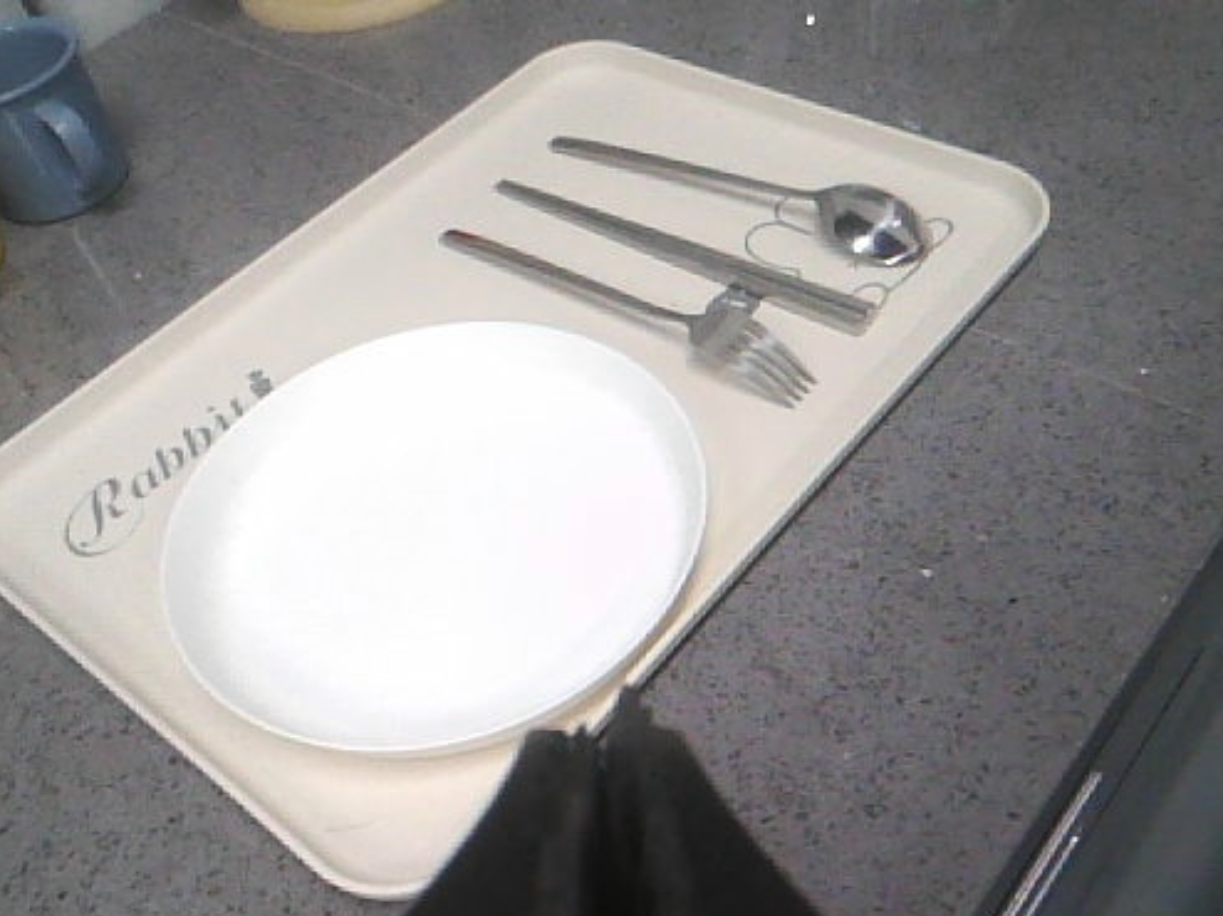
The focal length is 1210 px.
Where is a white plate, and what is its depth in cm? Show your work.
Location: (444, 531)
Opposite edges: (172, 626), (698, 451)
Apparent size = √((698 − 172)² + (626 − 451)²) = 554 px
True size ≈ 18.1 cm
Depth = focal length × true size ÷ apparent size = 1210 × 18.1 ÷ 554 = 39.5 cm
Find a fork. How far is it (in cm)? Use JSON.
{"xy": [731, 340], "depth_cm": 46.3}
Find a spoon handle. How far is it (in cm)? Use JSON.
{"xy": [592, 149], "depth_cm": 55.5}
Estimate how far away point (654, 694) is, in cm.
37.3
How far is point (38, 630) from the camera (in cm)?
42.4
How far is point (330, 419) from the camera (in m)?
0.454
